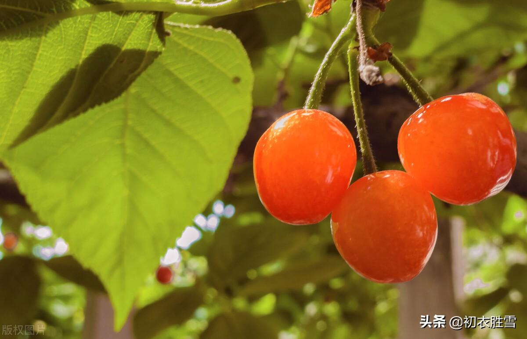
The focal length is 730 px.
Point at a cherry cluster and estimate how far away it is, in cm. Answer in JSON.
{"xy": [386, 198], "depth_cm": 11.5}
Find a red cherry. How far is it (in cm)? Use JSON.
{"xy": [459, 147], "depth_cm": 11.3}
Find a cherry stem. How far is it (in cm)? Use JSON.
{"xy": [359, 112], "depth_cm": 12.1}
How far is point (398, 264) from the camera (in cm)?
11.5
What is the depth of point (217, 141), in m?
0.16
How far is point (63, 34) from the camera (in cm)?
13.0
